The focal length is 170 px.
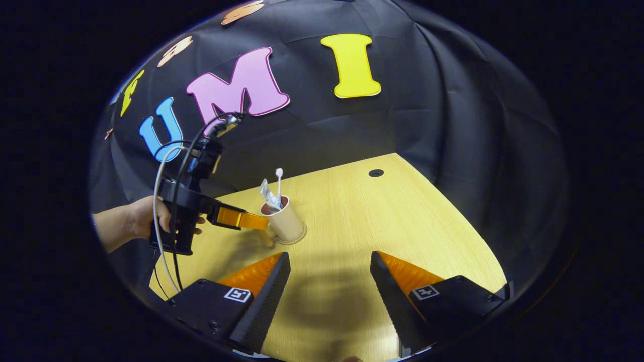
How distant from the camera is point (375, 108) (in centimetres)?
49.4

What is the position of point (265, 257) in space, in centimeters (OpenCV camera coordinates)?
(-13.5, 19.2, 33.3)

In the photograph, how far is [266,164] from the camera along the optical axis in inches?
24.97

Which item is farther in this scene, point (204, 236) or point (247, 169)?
point (247, 169)

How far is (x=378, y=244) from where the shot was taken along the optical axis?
29.4 cm

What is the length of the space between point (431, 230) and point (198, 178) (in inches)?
17.80

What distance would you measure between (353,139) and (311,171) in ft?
0.75

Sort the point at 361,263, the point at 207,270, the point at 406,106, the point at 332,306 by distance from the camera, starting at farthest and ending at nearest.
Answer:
the point at 406,106 > the point at 207,270 > the point at 361,263 > the point at 332,306

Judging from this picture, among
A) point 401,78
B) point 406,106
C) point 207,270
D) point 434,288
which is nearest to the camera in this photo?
point 434,288

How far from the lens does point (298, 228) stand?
36.8cm

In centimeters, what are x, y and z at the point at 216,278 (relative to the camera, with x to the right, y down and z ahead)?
(-27.1, 26.9, 27.9)

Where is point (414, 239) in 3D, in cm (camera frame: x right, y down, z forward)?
(18.3, 12.2, 27.3)

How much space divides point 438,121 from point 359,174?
0.44 metres

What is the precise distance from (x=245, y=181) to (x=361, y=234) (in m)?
0.58

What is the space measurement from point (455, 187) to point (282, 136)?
28.48 inches

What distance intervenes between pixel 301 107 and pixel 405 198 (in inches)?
17.91

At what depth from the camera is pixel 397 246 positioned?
274mm

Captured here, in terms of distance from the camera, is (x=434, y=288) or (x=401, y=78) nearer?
(x=434, y=288)

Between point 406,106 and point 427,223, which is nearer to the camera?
point 427,223

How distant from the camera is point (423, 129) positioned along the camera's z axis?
536mm

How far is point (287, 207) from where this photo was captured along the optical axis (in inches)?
13.10

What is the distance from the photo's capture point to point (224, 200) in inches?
26.49

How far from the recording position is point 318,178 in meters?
0.61
